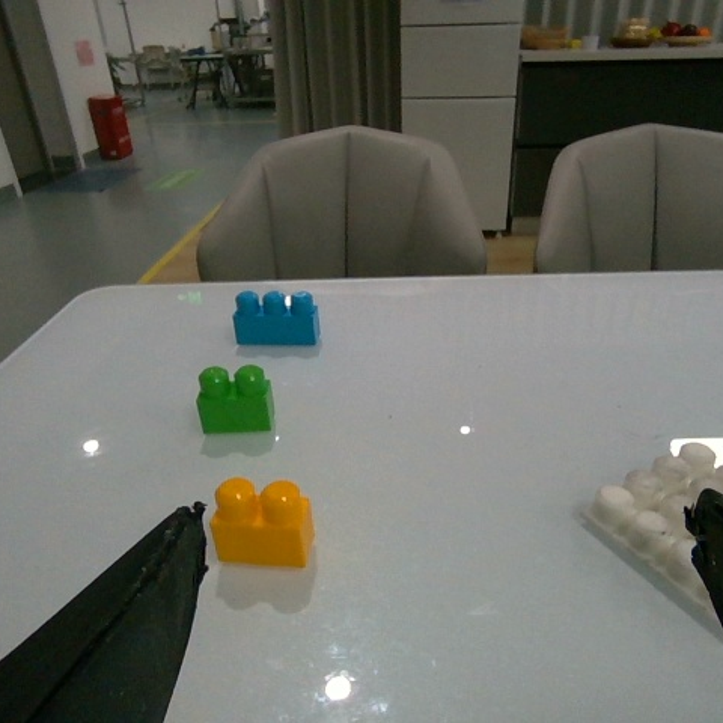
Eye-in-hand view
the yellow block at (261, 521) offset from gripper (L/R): Left: 85 mm.
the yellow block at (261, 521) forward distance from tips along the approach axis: 217 mm.
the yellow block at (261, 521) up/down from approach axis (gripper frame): Down: 216 mm.
